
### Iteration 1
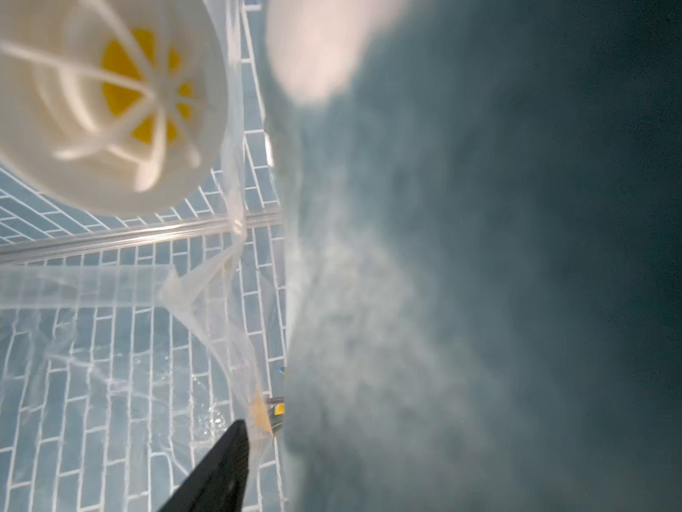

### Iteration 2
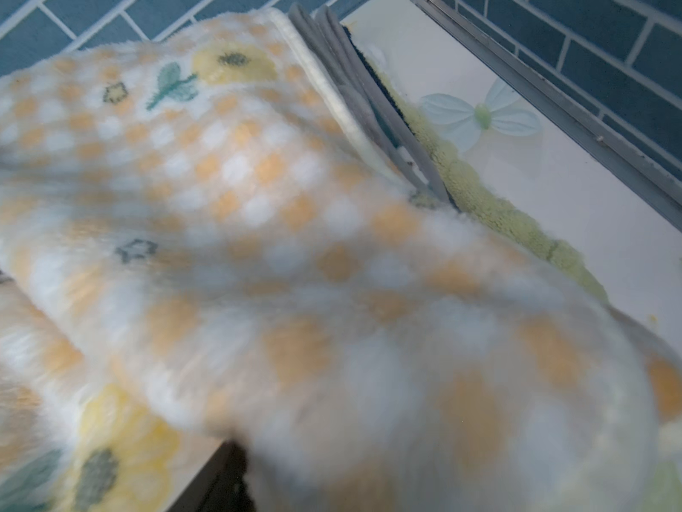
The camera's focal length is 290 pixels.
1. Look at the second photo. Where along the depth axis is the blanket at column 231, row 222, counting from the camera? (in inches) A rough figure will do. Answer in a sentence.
It's about 5 in away.
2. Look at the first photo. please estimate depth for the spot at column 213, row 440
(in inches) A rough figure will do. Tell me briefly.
22 in, roughly.
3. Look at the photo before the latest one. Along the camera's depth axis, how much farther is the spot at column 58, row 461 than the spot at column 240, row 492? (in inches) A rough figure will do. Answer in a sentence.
The spot at column 58, row 461 sits 17 in further back.
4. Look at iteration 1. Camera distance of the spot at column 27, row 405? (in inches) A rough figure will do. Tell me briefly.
Looks like 21 in.
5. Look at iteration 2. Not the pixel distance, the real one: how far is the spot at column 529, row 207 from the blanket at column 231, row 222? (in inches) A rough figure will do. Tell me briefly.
Estimated: 10 in.
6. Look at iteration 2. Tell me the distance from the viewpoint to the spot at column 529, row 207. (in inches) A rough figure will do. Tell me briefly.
Roughly 10 in from the viewpoint.
